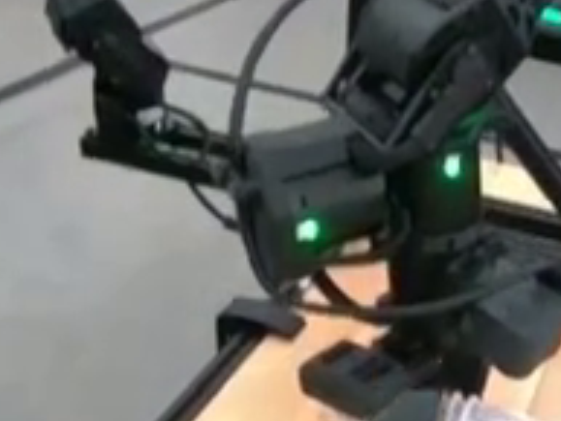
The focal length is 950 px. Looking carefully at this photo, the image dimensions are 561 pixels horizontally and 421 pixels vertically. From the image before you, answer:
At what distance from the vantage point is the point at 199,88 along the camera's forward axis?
337.4 centimetres

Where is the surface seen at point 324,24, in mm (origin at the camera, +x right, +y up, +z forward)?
(194, 737, 3843)

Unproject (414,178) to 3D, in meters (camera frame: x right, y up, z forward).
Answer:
(0.071, 0.017, 0.490)

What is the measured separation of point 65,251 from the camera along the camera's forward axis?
8.204ft

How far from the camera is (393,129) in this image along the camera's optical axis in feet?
1.521

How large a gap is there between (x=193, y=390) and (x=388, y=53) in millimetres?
290

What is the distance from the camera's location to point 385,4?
473mm

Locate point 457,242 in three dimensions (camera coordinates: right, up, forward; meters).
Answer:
(0.097, -0.017, 0.505)

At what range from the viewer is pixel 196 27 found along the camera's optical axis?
385.3 cm

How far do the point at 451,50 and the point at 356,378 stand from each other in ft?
0.580

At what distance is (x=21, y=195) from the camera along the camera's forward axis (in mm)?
2732

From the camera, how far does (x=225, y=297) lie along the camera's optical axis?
231.0 cm

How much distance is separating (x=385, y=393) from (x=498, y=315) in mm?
73

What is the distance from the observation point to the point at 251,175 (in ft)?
1.567

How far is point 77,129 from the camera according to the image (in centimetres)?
309.6
